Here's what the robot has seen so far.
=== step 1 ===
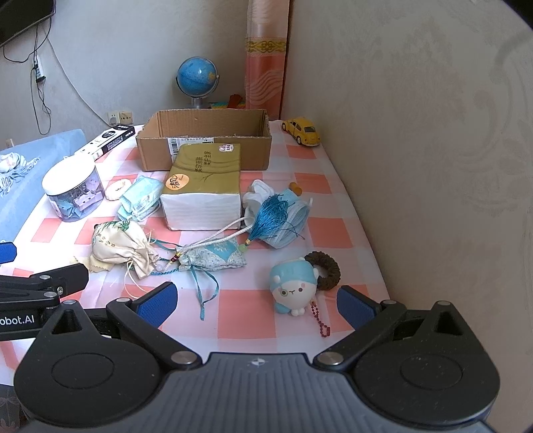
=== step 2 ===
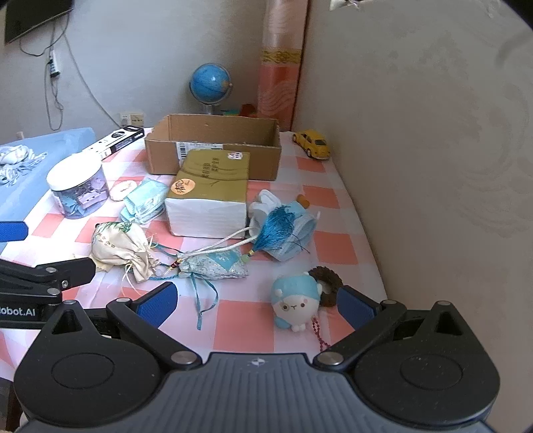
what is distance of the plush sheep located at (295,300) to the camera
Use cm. About 20.8 cm from the camera.
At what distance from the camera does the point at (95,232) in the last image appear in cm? That's 23.3 cm.
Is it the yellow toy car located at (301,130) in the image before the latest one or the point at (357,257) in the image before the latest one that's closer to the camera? Should be the point at (357,257) in the image before the latest one.
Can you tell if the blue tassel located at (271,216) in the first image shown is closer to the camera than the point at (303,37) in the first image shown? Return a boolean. true
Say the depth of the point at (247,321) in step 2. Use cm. I'd estimate 23.1 cm.
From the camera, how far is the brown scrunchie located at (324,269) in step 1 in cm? It's about 27.6 cm away.
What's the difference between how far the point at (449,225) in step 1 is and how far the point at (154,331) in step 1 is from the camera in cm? by 11.3 cm
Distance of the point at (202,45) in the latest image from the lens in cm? I'd estimate 103.8 cm.
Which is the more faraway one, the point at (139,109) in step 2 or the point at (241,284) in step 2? That would be the point at (139,109) in step 2.
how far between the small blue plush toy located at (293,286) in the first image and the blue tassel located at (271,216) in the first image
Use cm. The distance is about 9.4 cm.
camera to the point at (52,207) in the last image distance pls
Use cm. The depth is 33.3 cm.
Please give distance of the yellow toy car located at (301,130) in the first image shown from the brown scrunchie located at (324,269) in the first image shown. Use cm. roughly 34.0 cm
